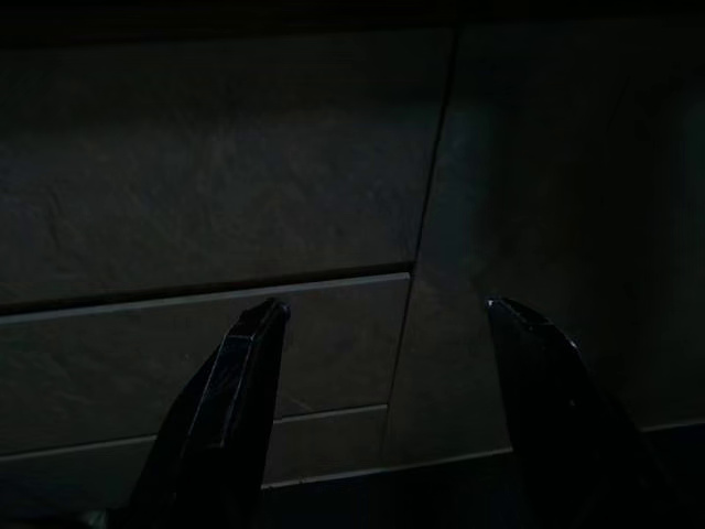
Out of the point at column 156, row 157 and the point at column 82, row 309, which one is the farther away? Reply in plain English.
Probably the point at column 82, row 309.
I'd like to know which is nearer the camera: the point at column 520, row 334 or the point at column 561, row 233. Reply in plain English.
Pretty sure it's the point at column 520, row 334.
Figure out whether the point at column 421, row 389 or the point at column 173, row 195 is nearer the camera. Reply in plain English.
the point at column 173, row 195
